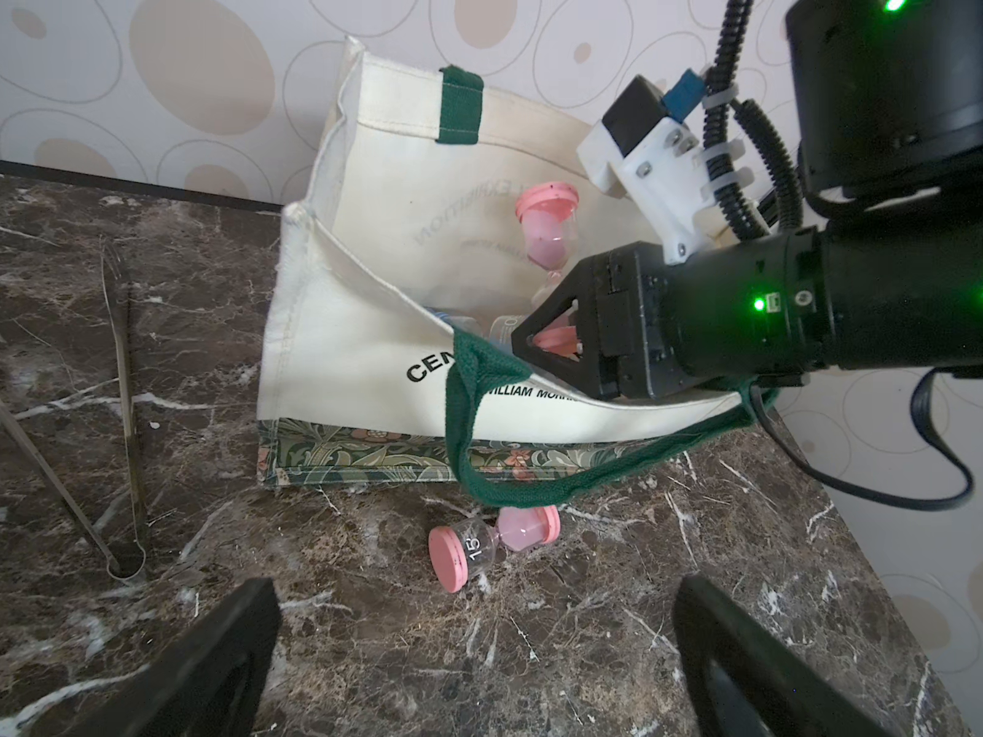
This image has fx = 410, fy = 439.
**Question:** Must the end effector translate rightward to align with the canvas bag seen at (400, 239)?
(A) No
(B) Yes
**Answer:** A

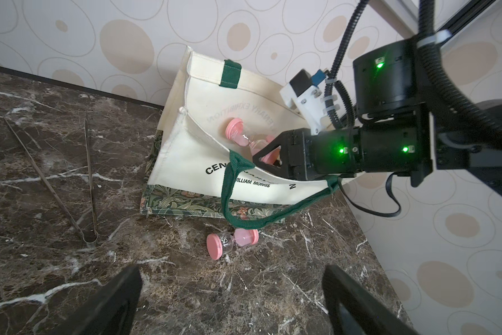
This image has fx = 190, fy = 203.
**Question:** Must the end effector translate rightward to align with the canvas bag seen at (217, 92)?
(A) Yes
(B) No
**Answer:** B

